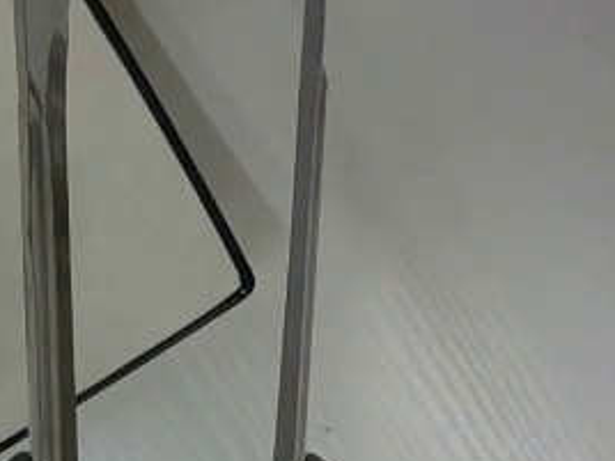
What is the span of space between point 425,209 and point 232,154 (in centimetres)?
6.2

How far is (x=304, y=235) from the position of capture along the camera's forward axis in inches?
11.25

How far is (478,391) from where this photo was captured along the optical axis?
28.6 cm

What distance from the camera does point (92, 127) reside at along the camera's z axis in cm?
27.6

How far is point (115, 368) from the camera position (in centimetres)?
28.3

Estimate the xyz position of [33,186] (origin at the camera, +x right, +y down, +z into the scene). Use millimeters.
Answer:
(-86, -14, 278)

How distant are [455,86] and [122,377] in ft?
0.447

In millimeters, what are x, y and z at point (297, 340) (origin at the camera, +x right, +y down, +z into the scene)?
(-4, 35, 286)

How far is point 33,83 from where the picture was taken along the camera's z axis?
10.88 inches

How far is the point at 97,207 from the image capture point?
278 mm

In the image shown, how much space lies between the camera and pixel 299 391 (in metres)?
0.286

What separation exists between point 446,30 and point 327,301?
8.8cm

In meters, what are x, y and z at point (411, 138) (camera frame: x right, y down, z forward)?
(0.031, -0.027, 0.285)

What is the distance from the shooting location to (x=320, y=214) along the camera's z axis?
0.937ft

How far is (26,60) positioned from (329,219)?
4.16 inches

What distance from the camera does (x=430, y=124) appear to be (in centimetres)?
28.5

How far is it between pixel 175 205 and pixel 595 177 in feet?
0.412

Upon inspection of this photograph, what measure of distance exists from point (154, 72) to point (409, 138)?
0.081 m
